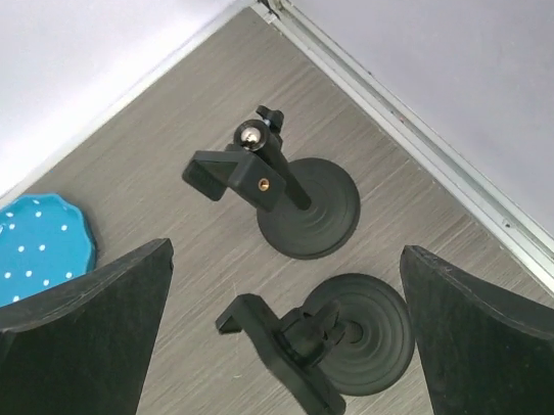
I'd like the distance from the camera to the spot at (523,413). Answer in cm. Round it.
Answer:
approx. 7 centimetres
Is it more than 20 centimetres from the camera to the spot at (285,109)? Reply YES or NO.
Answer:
YES
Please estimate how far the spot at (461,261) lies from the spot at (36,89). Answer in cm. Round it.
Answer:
approx. 54 centimetres
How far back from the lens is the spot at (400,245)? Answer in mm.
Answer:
approx. 398 millimetres
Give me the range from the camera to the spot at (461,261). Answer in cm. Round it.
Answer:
approx. 38 centimetres
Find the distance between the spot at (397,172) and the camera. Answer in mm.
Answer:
approx. 422 millimetres
